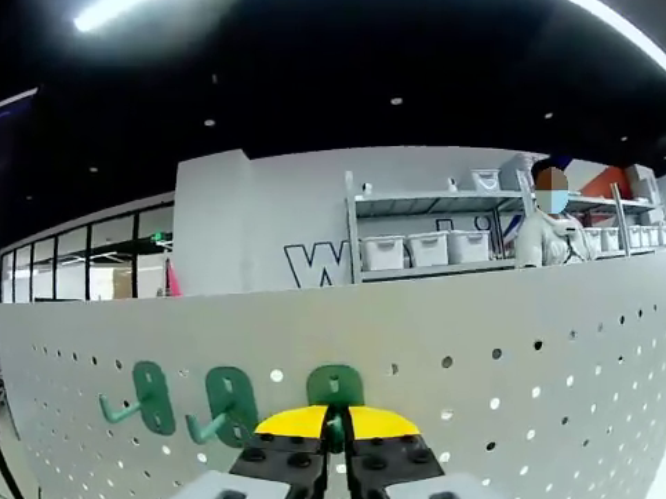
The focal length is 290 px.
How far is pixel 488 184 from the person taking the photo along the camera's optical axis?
2272 mm

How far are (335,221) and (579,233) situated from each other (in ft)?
6.797

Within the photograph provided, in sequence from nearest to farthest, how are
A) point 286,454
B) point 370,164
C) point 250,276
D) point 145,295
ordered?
point 286,454 → point 250,276 → point 370,164 → point 145,295

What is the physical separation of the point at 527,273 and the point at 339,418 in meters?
0.110

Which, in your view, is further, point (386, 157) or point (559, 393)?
point (386, 157)

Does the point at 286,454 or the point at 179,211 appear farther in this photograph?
the point at 179,211

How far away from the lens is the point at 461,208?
2.595 m

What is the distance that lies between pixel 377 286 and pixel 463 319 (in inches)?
1.68

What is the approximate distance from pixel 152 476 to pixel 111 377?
7.0 centimetres

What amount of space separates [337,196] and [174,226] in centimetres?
166.4

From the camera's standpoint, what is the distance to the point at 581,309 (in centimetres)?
11.3

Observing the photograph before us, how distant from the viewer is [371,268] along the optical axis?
205.3cm

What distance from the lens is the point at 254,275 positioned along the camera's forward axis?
8.730 feet

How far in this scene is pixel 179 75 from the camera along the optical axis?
177.0cm

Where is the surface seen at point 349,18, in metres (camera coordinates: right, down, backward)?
(0.111, -1.576, -1.521)

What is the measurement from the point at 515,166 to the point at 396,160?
1.188 m

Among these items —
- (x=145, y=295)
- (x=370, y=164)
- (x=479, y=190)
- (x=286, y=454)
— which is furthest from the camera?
(x=145, y=295)

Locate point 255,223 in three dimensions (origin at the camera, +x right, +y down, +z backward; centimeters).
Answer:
(-74.3, -25.1, -274.8)

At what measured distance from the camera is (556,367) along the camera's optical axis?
11.0 cm

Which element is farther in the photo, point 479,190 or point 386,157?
point 386,157

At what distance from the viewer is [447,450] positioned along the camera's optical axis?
0.358 feet

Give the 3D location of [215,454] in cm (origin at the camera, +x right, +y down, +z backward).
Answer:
(-6.2, 10.6, -11.6)

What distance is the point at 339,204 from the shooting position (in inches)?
109.08
